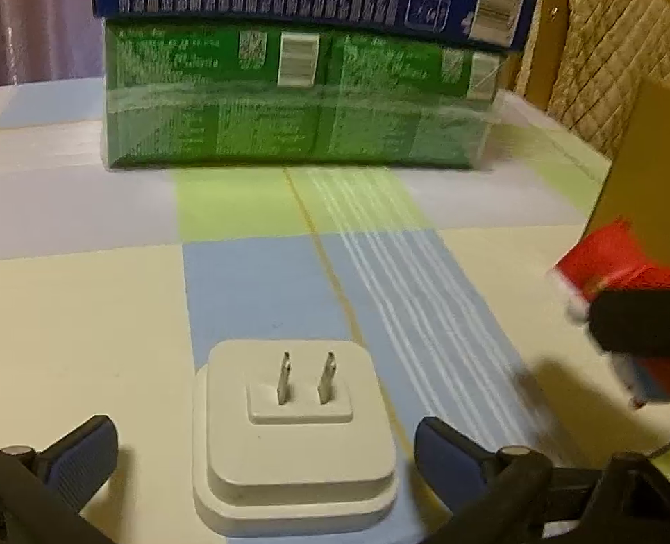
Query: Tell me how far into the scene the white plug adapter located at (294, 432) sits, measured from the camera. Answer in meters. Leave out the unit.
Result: 0.145
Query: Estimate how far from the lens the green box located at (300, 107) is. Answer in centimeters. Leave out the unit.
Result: 30.5
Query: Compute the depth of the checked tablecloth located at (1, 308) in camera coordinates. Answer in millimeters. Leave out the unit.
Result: 192
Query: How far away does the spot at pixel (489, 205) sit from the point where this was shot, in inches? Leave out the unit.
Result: 13.6
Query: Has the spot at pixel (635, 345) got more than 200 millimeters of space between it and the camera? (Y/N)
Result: N
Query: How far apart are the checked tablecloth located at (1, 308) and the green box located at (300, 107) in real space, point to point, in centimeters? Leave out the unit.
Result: 20.4
